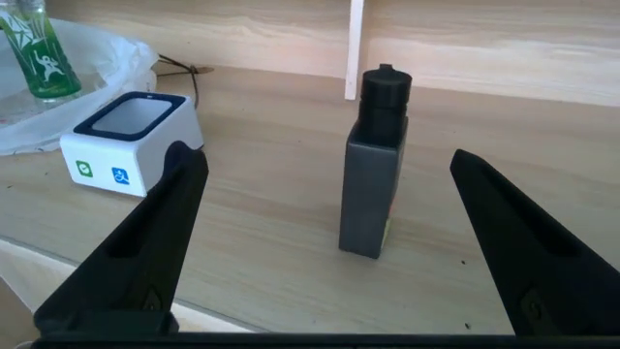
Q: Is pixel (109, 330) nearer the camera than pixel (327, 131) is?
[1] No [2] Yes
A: 2
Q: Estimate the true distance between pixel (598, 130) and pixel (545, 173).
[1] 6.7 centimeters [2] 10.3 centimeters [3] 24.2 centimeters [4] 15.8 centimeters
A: 4
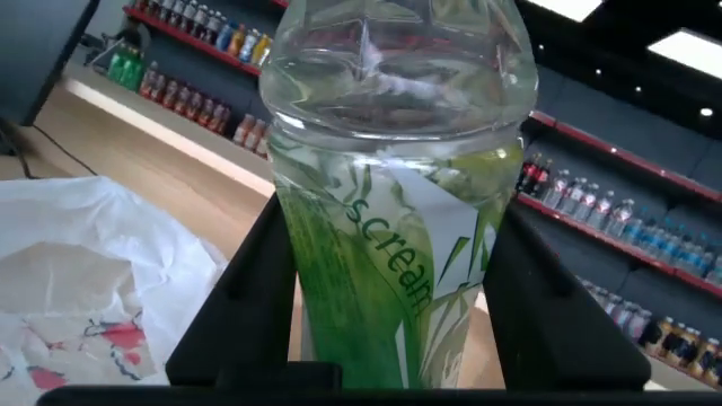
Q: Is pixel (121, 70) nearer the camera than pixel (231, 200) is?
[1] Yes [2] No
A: 2
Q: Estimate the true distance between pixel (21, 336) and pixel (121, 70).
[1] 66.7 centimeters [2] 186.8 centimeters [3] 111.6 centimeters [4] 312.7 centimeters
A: 2
